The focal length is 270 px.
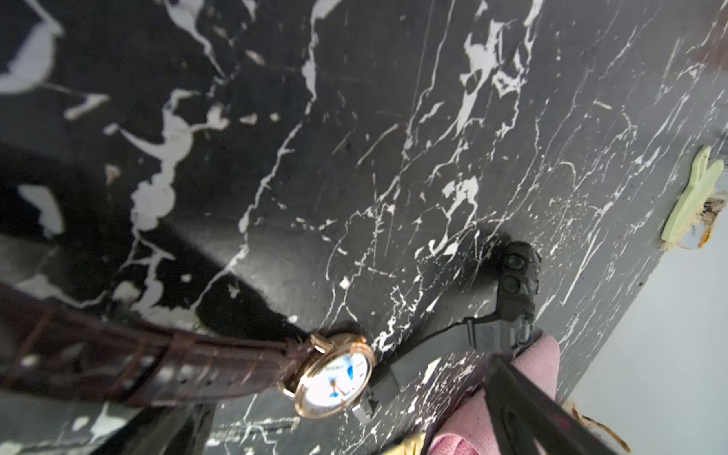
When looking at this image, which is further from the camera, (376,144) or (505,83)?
(505,83)

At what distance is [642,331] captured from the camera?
19.41 inches

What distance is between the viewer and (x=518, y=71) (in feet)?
0.376

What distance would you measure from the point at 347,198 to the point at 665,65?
237 millimetres

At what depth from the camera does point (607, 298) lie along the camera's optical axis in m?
0.362

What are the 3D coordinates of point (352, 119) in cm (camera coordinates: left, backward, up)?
(0.4, -8.5, 3.2)

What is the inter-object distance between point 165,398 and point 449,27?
0.130 meters

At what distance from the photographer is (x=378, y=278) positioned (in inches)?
4.77

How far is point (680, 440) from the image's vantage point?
452 mm

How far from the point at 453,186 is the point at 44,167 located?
0.127 metres

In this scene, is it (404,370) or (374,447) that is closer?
(404,370)

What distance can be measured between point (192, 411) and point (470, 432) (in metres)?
0.203

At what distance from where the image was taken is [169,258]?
0.242ft

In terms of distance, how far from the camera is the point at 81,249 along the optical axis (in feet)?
0.206

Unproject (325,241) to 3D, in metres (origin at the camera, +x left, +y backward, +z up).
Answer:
(0.014, -0.098, -0.005)

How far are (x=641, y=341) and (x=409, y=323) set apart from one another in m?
0.582

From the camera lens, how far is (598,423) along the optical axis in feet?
1.668

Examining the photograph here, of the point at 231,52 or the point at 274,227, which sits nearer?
the point at 231,52

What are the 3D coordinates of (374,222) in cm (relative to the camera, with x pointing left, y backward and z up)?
(-0.4, -10.7, 0.2)

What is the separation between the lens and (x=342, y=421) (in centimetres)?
15.0

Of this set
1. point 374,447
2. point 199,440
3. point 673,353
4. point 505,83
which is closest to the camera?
point 199,440

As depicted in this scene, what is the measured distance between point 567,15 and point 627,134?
12.6 cm

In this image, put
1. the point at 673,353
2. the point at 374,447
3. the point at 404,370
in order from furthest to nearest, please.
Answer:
the point at 673,353, the point at 374,447, the point at 404,370
